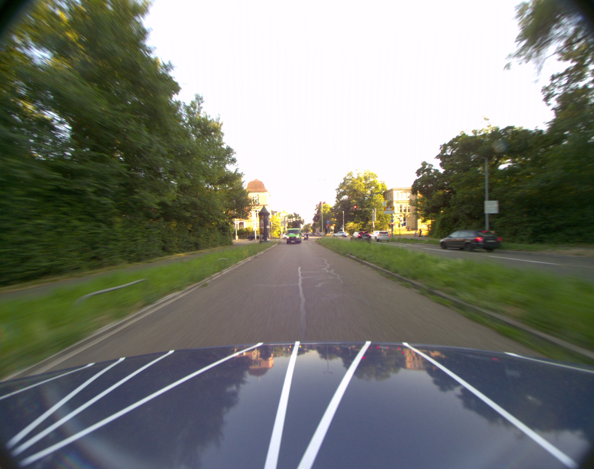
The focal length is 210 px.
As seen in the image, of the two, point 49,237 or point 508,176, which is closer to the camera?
point 49,237

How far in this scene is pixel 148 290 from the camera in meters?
5.12

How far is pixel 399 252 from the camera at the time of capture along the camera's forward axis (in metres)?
10.7

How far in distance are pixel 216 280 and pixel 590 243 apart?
2343cm

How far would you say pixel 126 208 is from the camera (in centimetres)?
1005

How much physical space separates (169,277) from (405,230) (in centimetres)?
7292

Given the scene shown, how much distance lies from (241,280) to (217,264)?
6.39 feet

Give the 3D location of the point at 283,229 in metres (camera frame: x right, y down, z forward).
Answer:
(-4.81, -1.72, 74.09)

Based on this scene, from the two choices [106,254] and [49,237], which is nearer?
[49,237]

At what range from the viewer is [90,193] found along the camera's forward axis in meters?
8.32

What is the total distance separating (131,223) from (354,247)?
42.4 feet

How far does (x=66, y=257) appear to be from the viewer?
7.48 m

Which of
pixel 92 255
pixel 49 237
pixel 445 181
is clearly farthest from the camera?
pixel 445 181

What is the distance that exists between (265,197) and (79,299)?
2530 inches

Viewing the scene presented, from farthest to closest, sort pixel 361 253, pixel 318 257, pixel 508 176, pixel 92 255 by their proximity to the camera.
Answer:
pixel 508 176 → pixel 318 257 → pixel 361 253 → pixel 92 255

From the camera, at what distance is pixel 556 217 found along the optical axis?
50.7ft

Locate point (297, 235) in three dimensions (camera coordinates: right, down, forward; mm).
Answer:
(99, 108, 31072)

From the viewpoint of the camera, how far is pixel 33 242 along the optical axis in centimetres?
650

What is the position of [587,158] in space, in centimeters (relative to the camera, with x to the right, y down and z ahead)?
(1643, -430, 1180)

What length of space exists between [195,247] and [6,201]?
40.2 ft

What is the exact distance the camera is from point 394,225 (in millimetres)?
73654

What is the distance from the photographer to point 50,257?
6.94 metres

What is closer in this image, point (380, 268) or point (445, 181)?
point (380, 268)
